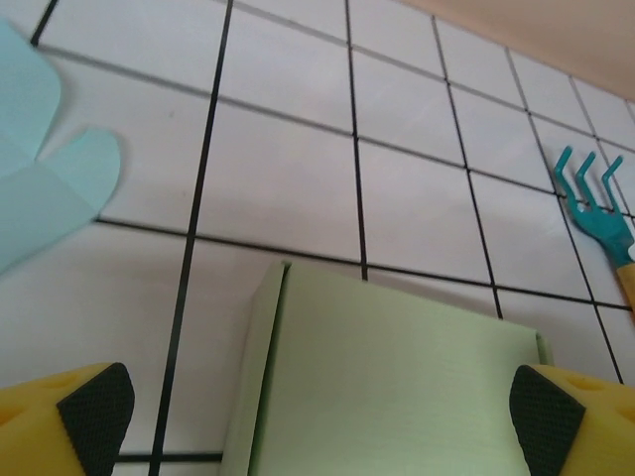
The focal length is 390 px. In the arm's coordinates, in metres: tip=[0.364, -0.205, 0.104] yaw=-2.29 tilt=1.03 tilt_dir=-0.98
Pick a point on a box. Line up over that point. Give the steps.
Box: at (386, 387)
Going straight down, the gripper lands at: (255, 408)
Error right in the picture ≈ 0.055 m
Error up in the picture ≈ 0.010 m
Picture right, in the arm's axes = (cos(yaw), sin(yaw)) = (cos(-2.29), sin(-2.29)) = (-0.659, -0.752)
Picture up, in the arm's axes = (-sin(yaw), cos(yaw)) = (0.752, -0.659)
Move = error right × picture right + error up × picture up = 0.055 × (-0.659, -0.752) + 0.010 × (0.752, -0.659) = (-0.029, -0.048) m
Goal = tip + move = (0.364, -0.205) + (-0.029, -0.048) = (0.335, -0.253) m
Distance to move = √((-0.029)² + (-0.048)²) = 0.056 m
Lined up to begin with (within 0.02 m)? 0.056 ≥ 0.02, so no
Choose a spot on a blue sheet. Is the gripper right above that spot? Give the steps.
Blue sheet: at (40, 169)
Going straight down, the gripper lands at: (255, 408)
Error right in the picture ≈ -0.104 m
Error up in the picture ≈ 0.104 m
Picture right, in the arm's axes = (cos(yaw), sin(yaw)) = (cos(-2.29), sin(-2.29)) = (-0.659, -0.752)
Picture up, in the arm's axes = (-sin(yaw), cos(yaw)) = (0.752, -0.659)
Move = error right × picture right + error up × picture up = -0.104 × (-0.659, -0.752) + 0.104 × (0.752, -0.659) = (0.147, 0.010) m
Goal = tip + move = (0.364, -0.205) + (0.147, 0.010) = (0.511, -0.195) m
Distance to move = √(0.147² + 0.010²) = 0.147 m
Lined up (within 0.02 m)? 0.147 ≥ 0.02, so no
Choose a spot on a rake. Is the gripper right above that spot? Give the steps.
Rake: at (601, 213)
Going straight down, the gripper lands at: (255, 408)
Error right in the picture ≈ 0.310 m
Error up in the picture ≈ 0.176 m
Picture right, in the arm's axes = (cos(yaw), sin(yaw)) = (cos(-2.29), sin(-2.29)) = (-0.659, -0.752)
Picture up, in the arm's axes = (-sin(yaw), cos(yaw)) = (0.752, -0.659)
Move = error right × picture right + error up × picture up = 0.310 × (-0.659, -0.752) + 0.176 × (0.752, -0.659) = (-0.072, -0.349) m
Goal = tip + move = (0.364, -0.205) + (-0.072, -0.349) = (0.292, -0.554) m
Distance to move = √((-0.072)² + (-0.349)²) = 0.356 m
Lined up (within 0.02 m)? 0.356 ≥ 0.02, so no
